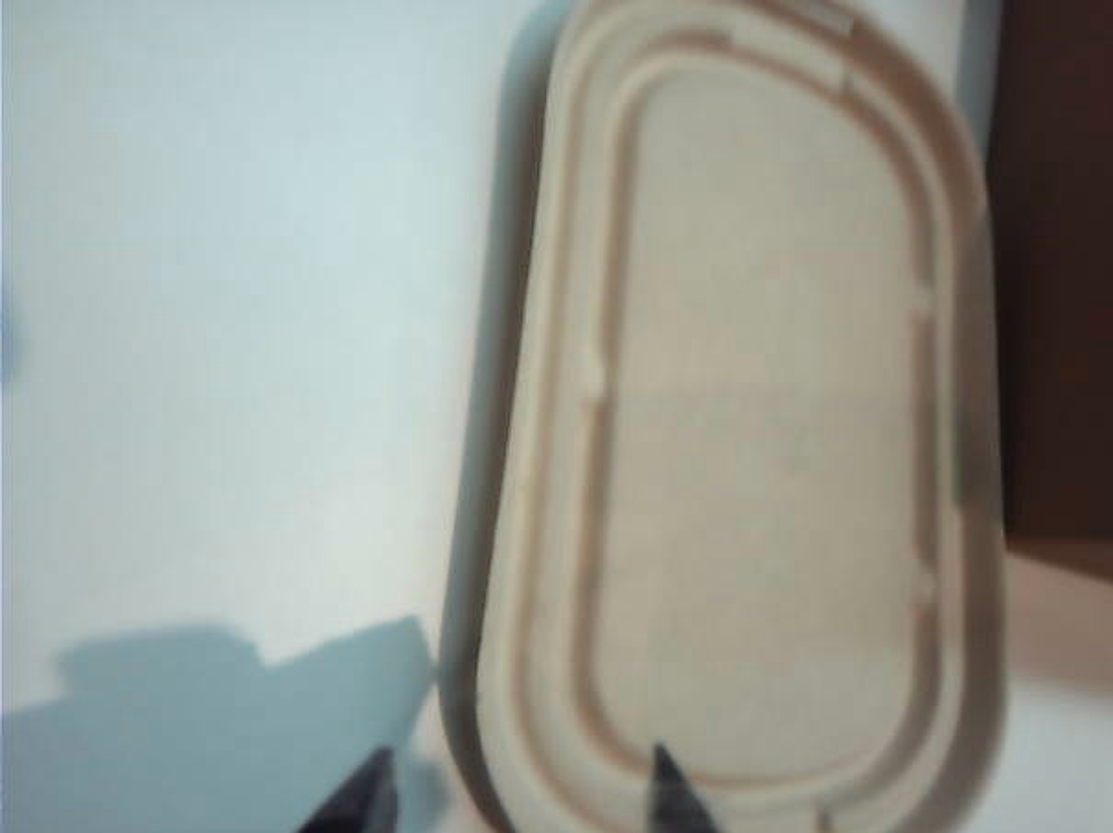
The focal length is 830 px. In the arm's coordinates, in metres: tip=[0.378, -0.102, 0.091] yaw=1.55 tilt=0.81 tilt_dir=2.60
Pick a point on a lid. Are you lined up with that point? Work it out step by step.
Lid: at (745, 580)
Spot straight below the gripper: (393, 708)
Error right in the picture ≈ 0.072 m
Error up in the picture ≈ 0.023 m
Picture right, in the arm's axes = (cos(yaw), sin(yaw)) = (cos(1.55), sin(1.55)) = (0.021, 1.000)
Picture up, in the arm's axes = (-sin(yaw), cos(yaw)) = (-1.000, 0.021)
Move = error right × picture right + error up × picture up = 0.072 × (0.021, 1.000) + 0.023 × (-1.000, 0.021) = (-0.021, 0.072) m
Goal = tip + move = (0.378, -0.102) + (-0.021, 0.072) = (0.357, -0.030) m
Distance to move = √((-0.021)² + 0.072²) = 0.075 m
Lined up (within 0.02 m)? 0.075 ≥ 0.02, so no
